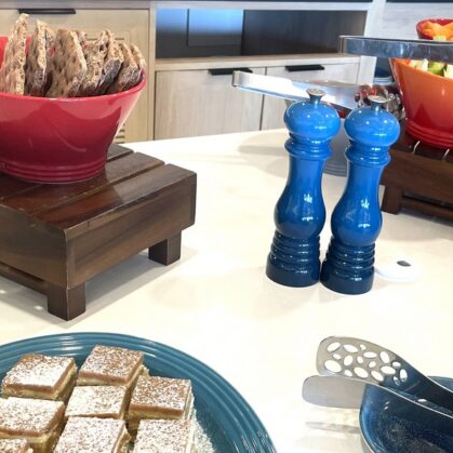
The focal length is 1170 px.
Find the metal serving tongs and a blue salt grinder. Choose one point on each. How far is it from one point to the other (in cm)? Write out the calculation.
Metal serving tongs: at (436, 399), depth ≈ 107.1 cm
Blue salt grinder: at (359, 200), depth ≈ 120.2 cm
Offset across the image ≈ 21.2 cm
Depth offset = 120.2 − 107.1 = 13.1 cm
Distance = √(offset across the image² + depth offset²) = √(21.2² + 13.1²) = 24.9 cm
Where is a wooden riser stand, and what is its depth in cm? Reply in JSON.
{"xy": [48, 220], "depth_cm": 108.2}
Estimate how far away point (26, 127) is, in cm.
108.7
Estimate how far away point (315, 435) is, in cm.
106.0
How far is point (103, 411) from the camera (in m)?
0.97
